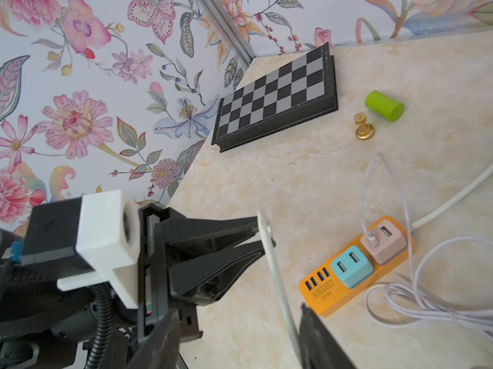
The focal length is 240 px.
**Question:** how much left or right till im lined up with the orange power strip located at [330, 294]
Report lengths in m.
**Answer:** My estimate is 0.122 metres to the right.

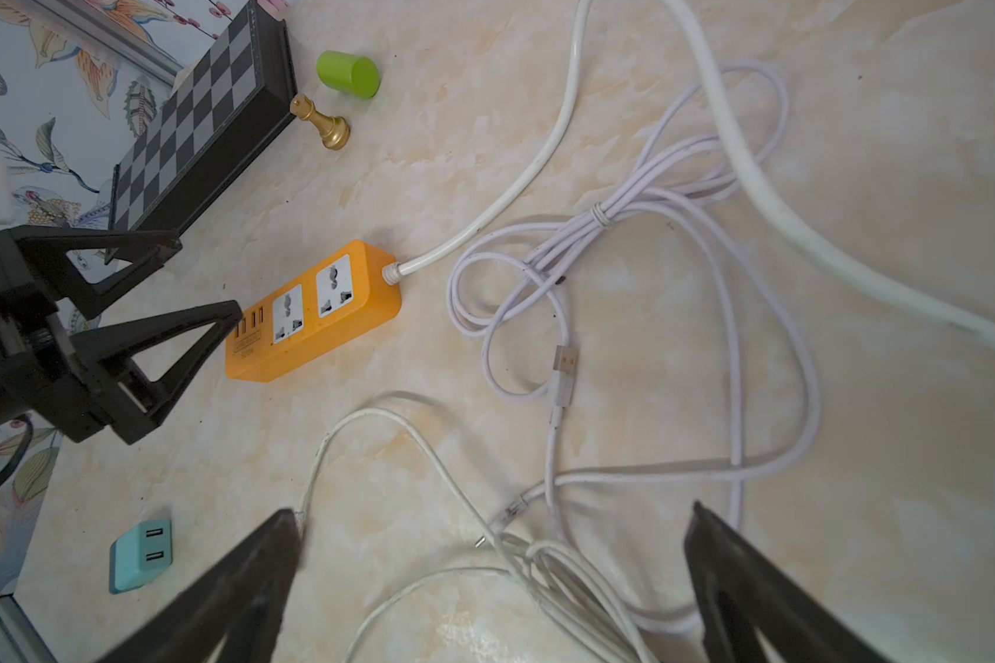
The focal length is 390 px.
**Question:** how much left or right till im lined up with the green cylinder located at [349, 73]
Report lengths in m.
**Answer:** My estimate is 0.122 metres to the left.

